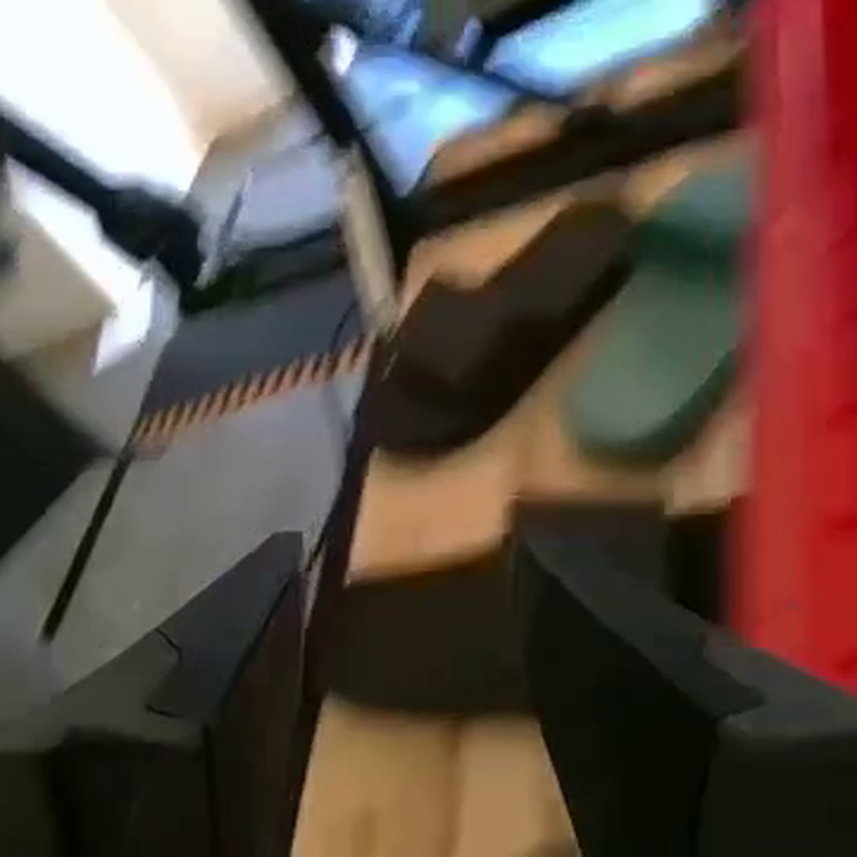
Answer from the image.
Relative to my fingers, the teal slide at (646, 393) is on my right.
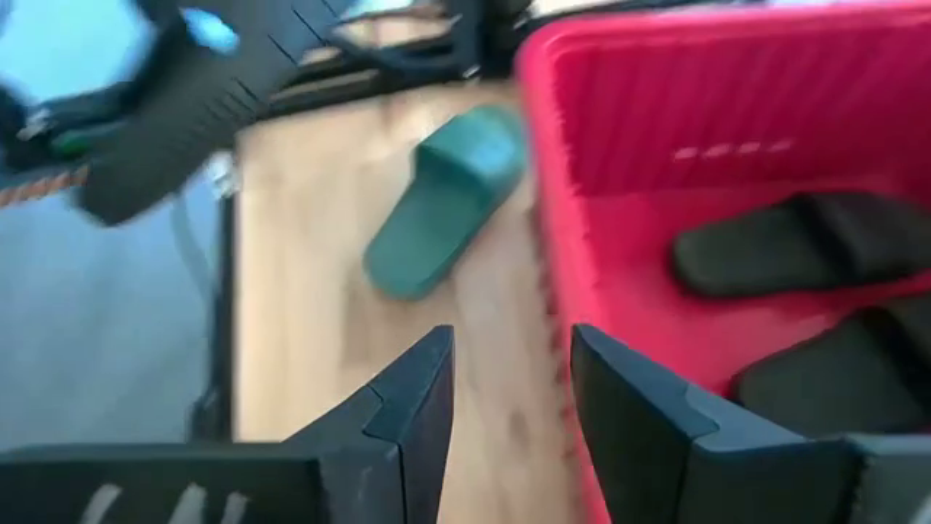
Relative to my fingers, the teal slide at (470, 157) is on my left.
